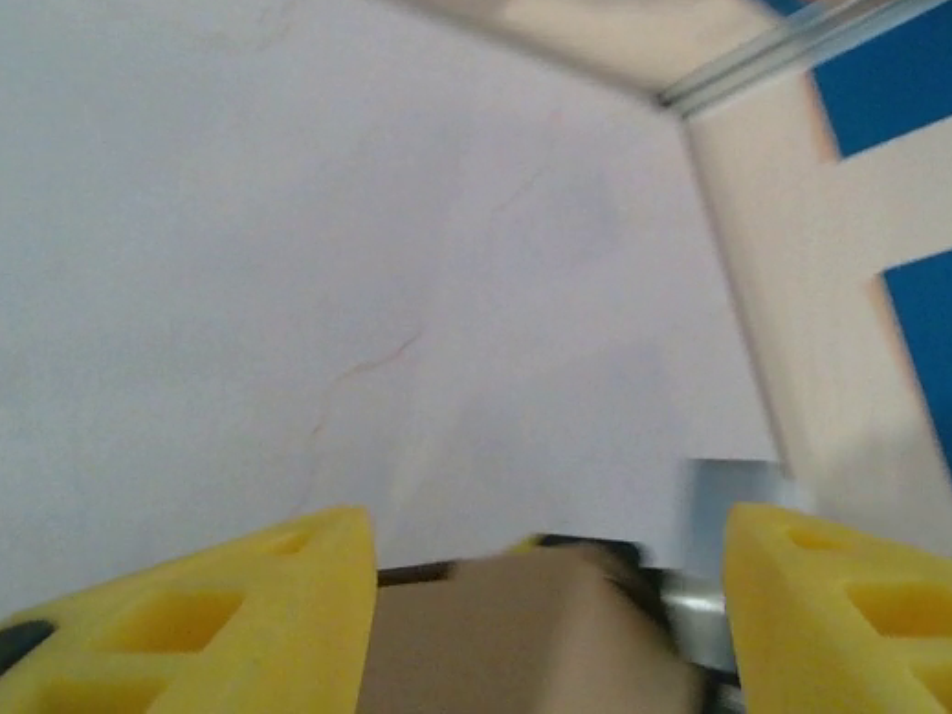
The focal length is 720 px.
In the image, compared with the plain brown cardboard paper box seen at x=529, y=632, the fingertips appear higher.
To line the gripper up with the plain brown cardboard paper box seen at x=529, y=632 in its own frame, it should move 0.4 cm to the left and 7.6 cm down.
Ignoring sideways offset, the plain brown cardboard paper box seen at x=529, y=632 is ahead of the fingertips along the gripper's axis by 4.5 cm.
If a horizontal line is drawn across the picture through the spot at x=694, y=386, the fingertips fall below it.
